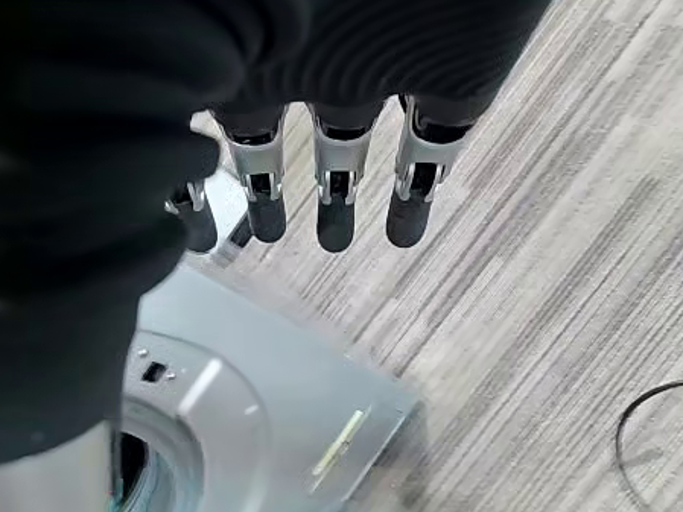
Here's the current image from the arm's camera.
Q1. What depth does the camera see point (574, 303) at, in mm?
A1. ~598 mm

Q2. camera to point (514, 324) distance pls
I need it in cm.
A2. ~61.8 cm

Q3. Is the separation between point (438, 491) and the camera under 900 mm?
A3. yes

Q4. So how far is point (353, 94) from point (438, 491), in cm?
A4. ~58.1 cm

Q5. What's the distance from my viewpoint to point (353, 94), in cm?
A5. ~9.6 cm

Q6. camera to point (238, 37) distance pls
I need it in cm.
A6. ~6.4 cm

